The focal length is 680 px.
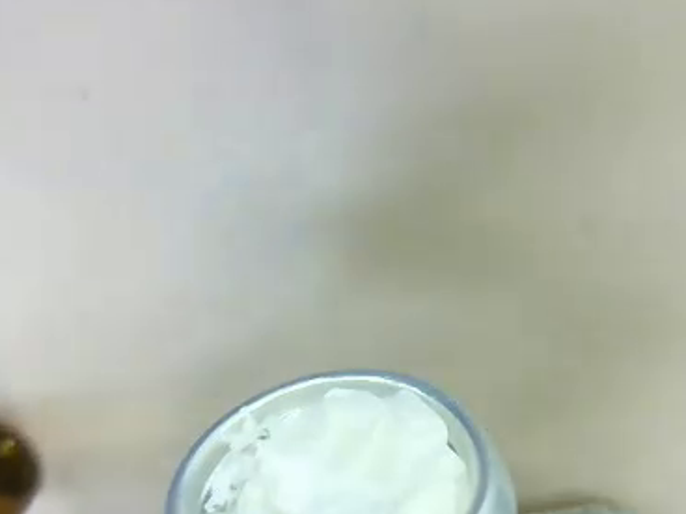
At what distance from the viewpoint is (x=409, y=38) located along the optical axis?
0.234 m

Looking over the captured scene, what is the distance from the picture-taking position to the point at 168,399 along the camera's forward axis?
0.291 m

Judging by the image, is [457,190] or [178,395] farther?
[178,395]

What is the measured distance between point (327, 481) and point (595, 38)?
20.0cm

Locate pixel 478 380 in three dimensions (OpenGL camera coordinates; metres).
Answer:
(0.057, -0.052, -0.279)

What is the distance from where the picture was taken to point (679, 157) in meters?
0.241

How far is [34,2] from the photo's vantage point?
0.769 ft

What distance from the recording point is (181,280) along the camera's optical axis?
271 millimetres

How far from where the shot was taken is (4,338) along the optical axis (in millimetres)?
286

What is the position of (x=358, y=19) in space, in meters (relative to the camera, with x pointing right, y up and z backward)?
(0.005, 0.085, -0.232)

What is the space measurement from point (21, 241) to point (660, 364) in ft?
0.926

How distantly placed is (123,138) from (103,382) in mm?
112

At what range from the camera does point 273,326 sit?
276mm

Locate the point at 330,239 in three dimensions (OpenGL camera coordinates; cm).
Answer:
(-0.5, 0.7, -26.2)

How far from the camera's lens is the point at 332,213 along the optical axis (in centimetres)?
25.8

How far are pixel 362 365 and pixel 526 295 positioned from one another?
74 mm

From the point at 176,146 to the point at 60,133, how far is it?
0.049 meters

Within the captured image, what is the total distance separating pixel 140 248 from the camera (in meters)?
0.267

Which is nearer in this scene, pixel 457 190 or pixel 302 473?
pixel 302 473

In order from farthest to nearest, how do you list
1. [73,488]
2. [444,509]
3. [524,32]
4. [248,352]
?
[73,488] > [248,352] > [524,32] > [444,509]

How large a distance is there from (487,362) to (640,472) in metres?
0.101

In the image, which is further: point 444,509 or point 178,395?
point 178,395

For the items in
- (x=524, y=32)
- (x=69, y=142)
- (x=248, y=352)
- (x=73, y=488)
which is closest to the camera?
(x=524, y=32)
